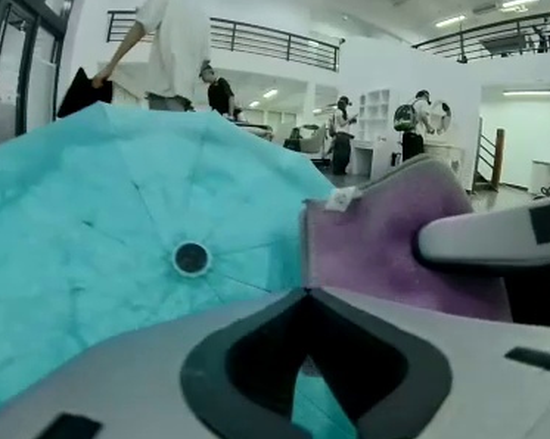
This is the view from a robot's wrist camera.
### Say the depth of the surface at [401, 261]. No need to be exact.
Approx. 12 cm.

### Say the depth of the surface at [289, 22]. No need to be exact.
Approx. 465 cm.

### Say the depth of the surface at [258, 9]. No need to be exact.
Approx. 428 cm.

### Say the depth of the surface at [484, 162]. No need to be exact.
Approx. 350 cm.

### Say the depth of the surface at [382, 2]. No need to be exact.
Approx. 453 cm.

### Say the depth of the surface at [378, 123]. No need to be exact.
Approx. 414 cm.

